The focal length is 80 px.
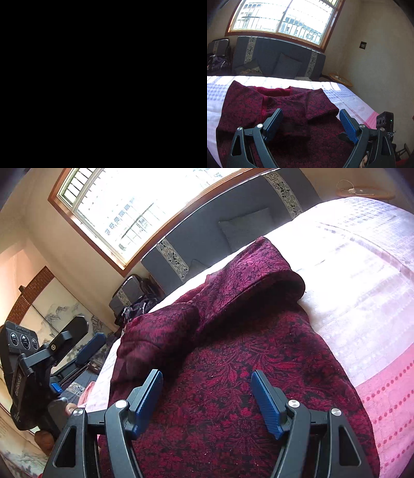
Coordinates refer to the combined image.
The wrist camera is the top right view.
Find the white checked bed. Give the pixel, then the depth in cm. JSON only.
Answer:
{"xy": [343, 93], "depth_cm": 62.5}

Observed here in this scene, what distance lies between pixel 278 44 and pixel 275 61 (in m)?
0.26

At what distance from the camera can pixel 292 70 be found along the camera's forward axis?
44.12 inches

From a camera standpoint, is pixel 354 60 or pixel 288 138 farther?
pixel 354 60

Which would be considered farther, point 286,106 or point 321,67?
point 321,67

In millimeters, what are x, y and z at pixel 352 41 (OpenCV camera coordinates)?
(1099, -1222, 1653)

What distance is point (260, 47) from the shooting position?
0.85m

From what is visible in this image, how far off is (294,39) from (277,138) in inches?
55.15

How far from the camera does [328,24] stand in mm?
1359

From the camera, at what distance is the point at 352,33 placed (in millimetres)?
1589

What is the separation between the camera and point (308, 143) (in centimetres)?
18.0

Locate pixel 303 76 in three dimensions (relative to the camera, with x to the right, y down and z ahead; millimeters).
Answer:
(-128, -189, 1351)

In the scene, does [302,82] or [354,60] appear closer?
[302,82]

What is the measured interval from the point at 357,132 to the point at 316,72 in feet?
4.74

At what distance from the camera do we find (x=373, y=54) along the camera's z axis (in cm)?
123.8

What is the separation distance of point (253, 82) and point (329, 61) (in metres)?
1.68

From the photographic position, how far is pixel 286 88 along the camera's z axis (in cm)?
39.6

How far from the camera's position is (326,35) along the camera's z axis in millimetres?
1454
